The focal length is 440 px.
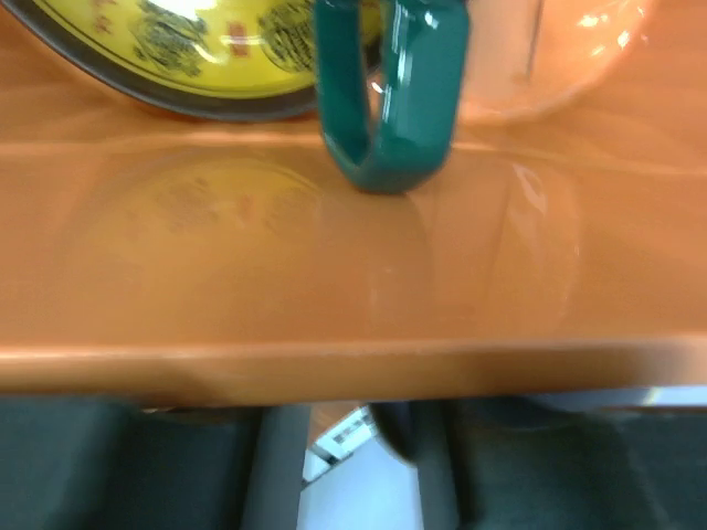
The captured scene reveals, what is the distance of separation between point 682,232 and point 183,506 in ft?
0.301

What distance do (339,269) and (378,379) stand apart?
2.0 centimetres

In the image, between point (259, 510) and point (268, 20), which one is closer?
point (259, 510)

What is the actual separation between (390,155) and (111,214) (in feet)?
0.165

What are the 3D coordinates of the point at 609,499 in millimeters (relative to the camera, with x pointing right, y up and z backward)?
(17, -16, -29)

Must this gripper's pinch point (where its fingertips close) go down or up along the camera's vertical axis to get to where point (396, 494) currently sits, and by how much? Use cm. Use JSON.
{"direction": "down", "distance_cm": 12.7}

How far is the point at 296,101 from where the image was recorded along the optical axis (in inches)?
5.96

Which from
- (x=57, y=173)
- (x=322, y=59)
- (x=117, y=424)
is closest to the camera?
(x=117, y=424)

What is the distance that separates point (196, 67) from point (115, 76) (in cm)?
2.5

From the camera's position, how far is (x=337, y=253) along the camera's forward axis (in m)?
0.067

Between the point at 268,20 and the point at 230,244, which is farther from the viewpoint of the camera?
the point at 268,20

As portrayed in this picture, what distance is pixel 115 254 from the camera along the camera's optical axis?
0.204 feet

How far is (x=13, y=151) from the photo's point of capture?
96 millimetres

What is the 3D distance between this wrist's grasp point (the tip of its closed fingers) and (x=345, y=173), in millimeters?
64

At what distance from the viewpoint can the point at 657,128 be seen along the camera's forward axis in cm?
13.2

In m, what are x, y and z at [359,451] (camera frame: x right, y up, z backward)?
(-0.002, -0.129, -0.313)

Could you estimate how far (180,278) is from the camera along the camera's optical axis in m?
0.057

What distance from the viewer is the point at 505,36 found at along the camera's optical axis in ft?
0.540

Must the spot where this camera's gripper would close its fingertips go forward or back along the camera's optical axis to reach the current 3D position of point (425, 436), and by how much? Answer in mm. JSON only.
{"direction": "back", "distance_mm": 71}

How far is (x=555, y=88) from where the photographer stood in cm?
17.2

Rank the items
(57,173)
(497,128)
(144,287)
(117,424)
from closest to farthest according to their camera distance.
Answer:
1. (117,424)
2. (144,287)
3. (57,173)
4. (497,128)

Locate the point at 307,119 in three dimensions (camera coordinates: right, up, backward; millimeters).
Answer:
(-19, 54, -153)

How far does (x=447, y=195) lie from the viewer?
9.3 centimetres

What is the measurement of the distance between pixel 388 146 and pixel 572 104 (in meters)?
0.129

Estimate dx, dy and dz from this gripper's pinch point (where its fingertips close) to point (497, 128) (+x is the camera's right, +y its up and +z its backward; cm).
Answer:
(5.3, 7.3, -1.6)

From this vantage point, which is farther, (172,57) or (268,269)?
(172,57)

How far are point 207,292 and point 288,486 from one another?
0.045 m
